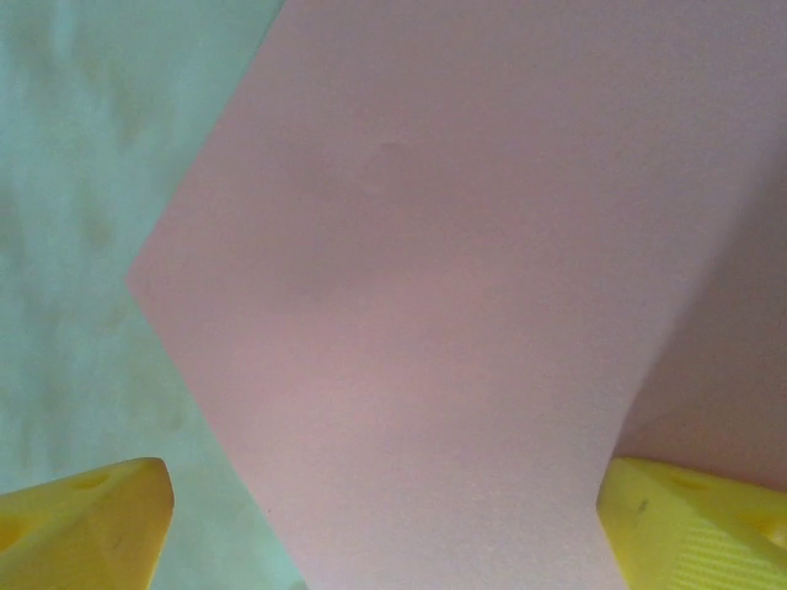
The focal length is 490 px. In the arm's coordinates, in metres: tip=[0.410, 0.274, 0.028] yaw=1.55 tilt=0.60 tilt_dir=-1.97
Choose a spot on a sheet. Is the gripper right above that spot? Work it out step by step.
Sheet: at (418, 320)
Going straight down, the gripper lands at: (441, 440)
Offset right in the picture ≈ -0.007 m
Offset up in the picture ≈ 0.028 m
Picture right, in the arm's axes = (cos(yaw), sin(yaw)) = (cos(1.55), sin(1.55)) = (0.021, 1.000)
Picture up, in the arm's axes = (-sin(yaw), cos(yaw)) = (-1.000, 0.021)
Move = offset right · picture right + offset up · picture up = -0.007 · (0.021, 1.000) + 0.028 · (-1.000, 0.021) = (-0.028, -0.006) m
Target = tip + move = (0.410, 0.274) + (-0.028, -0.006) = (0.382, 0.268) m
Length of the move = √((-0.028)² + (-0.006)²) = 0.029 m
Lined up (within 0.02 m)? 0.029 ≥ 0.02, so no
